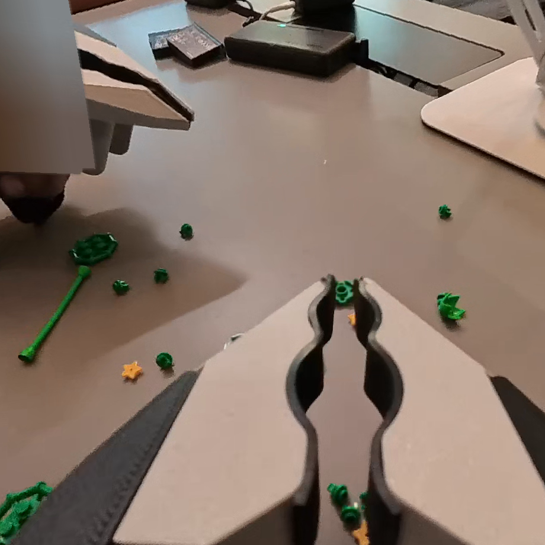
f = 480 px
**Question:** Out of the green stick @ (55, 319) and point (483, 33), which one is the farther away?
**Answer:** point (483, 33)

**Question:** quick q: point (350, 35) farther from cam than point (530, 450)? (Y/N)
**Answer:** Y.

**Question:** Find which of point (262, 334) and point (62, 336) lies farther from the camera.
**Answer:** point (62, 336)

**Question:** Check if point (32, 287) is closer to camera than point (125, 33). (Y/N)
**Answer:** Y.

